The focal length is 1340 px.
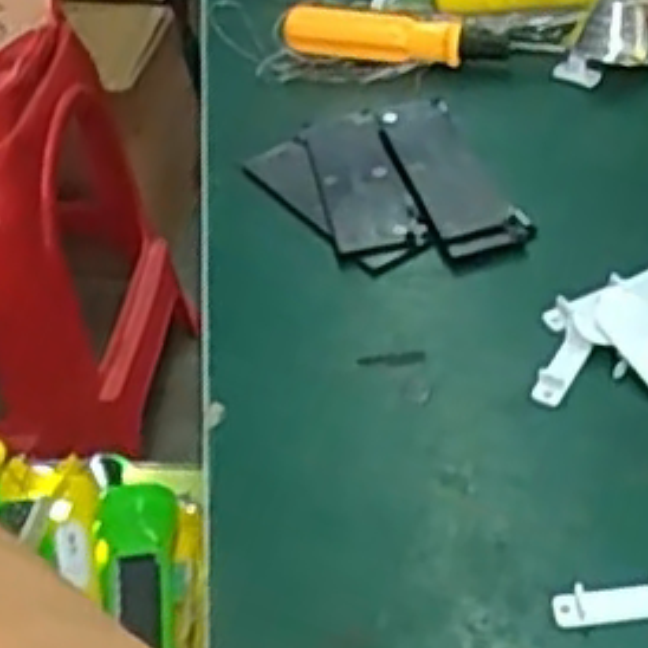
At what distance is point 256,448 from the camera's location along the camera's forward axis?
447mm

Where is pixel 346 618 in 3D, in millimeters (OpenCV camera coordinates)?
(7, 84, 392)

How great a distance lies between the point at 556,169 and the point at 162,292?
3.647ft

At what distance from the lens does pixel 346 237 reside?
20.31 inches

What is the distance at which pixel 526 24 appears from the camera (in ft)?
2.032

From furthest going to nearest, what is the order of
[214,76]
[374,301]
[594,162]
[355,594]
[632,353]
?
[214,76] → [594,162] → [374,301] → [632,353] → [355,594]

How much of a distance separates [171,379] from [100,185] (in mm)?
259

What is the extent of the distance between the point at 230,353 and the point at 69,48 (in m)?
0.956

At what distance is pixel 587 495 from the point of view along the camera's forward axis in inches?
16.22

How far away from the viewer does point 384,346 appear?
1.546 ft

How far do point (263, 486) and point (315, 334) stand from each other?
68mm

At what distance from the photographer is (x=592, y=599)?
37.8 cm

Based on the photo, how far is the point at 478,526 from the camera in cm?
40.7

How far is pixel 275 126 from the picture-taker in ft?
1.914

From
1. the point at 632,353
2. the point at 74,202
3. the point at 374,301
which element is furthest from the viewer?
the point at 74,202

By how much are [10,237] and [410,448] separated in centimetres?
90.1

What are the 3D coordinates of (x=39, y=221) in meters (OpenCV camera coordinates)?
(-0.269, -0.098, 1.286)

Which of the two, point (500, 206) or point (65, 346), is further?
point (65, 346)

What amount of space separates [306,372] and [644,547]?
0.135 m

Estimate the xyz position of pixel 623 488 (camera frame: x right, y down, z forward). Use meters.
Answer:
(0.092, 0.051, 0.413)

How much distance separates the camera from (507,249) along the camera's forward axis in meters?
0.503

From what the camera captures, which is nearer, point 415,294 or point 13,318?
point 415,294

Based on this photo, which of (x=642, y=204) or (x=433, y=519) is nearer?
(x=433, y=519)
